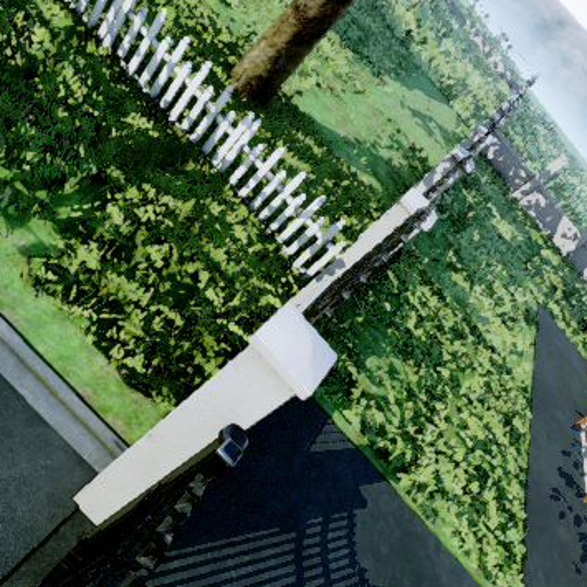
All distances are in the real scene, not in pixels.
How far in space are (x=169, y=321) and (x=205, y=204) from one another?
1872 millimetres

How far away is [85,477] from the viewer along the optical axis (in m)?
4.25

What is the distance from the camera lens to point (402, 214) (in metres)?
5.59

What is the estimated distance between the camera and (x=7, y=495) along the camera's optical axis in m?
3.80

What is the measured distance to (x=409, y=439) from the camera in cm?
752

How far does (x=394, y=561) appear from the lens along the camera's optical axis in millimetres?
5919

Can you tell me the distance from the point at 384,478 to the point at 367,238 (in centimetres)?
317

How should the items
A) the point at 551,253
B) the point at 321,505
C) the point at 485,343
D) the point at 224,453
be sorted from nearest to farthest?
the point at 224,453, the point at 321,505, the point at 485,343, the point at 551,253

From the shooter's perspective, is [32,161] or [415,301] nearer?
[32,161]

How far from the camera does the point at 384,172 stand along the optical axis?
12.9 m

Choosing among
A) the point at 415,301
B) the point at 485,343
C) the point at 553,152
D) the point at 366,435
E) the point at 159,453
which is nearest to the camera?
the point at 159,453

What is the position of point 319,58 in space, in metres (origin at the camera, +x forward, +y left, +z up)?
(14.31, -0.73, 5.99)

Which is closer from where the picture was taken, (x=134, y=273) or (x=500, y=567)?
(x=134, y=273)

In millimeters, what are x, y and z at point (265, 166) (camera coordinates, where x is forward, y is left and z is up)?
(7381, 360, 1687)

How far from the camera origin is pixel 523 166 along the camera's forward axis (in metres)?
22.7

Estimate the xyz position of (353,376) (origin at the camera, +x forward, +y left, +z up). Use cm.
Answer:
(750, -87, -121)

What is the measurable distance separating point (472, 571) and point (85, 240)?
21.0 feet

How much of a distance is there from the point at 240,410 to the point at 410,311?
24.1ft

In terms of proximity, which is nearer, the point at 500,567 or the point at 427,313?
the point at 500,567

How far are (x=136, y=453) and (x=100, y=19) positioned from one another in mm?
6873

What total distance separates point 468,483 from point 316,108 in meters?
8.45

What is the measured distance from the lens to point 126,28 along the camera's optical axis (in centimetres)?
821

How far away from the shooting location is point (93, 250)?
5732 mm
